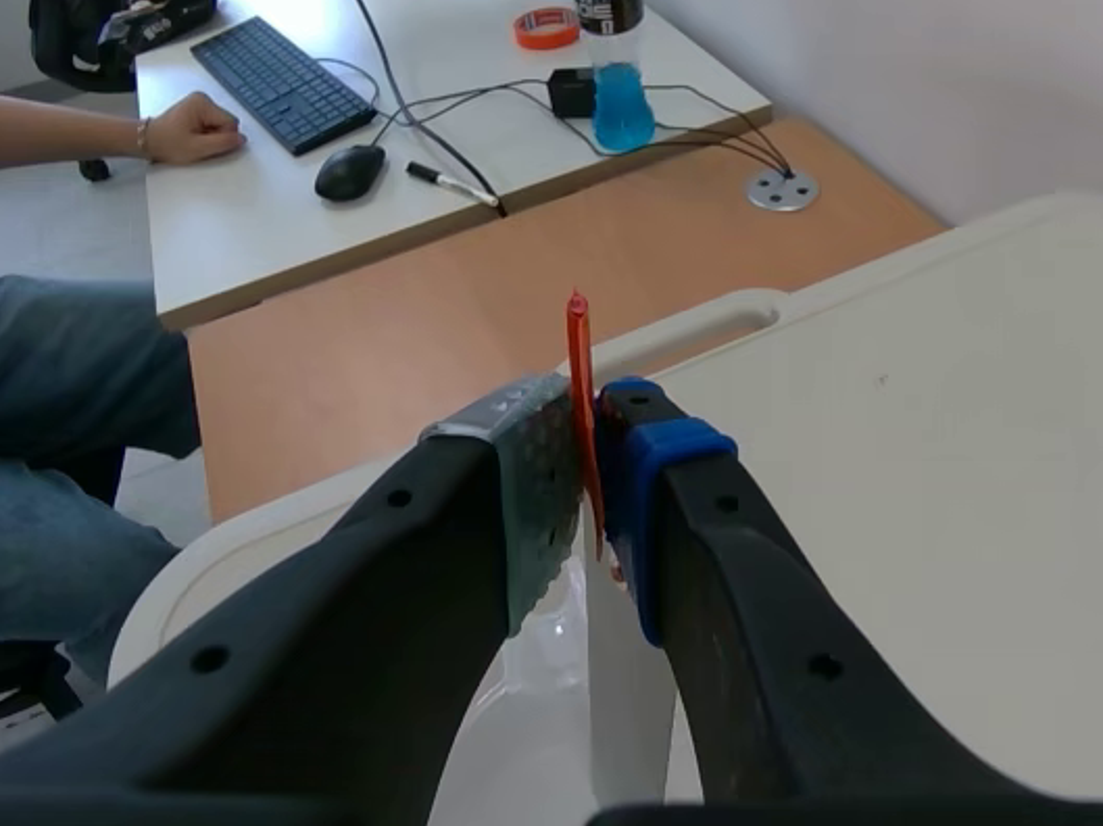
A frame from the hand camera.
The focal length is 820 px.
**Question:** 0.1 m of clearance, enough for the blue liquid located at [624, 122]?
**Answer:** yes

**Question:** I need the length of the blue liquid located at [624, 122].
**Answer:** ~0.091 m

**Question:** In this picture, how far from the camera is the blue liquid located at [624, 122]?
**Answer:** ~0.897 m

